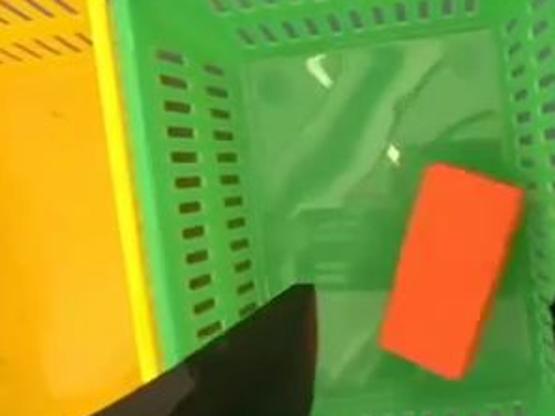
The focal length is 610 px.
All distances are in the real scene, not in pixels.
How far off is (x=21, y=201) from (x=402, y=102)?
141 millimetres

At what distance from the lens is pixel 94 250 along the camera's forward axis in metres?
0.23

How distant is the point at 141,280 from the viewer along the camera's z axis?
181 millimetres

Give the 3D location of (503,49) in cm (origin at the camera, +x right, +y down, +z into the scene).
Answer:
(7.4, -5.2, 19.0)

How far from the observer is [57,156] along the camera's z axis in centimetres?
23.2

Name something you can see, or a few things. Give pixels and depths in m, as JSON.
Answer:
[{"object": "pink-red brick", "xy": [452, 267], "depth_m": 0.181}]

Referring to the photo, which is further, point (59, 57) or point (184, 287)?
point (59, 57)

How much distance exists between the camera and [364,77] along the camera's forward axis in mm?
204

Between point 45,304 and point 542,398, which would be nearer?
point 542,398

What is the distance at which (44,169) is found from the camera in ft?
0.77

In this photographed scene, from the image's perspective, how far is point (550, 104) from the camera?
0.16 metres

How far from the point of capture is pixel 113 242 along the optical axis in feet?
0.75

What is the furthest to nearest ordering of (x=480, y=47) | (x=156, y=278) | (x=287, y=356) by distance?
(x=480, y=47) > (x=156, y=278) > (x=287, y=356)

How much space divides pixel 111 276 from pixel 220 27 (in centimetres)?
9.9

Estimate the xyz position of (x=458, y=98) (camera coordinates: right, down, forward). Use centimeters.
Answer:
(6.1, -3.7, 19.7)

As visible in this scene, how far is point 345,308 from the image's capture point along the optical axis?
211mm

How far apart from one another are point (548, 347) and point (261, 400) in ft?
0.44

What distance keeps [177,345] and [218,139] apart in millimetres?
66
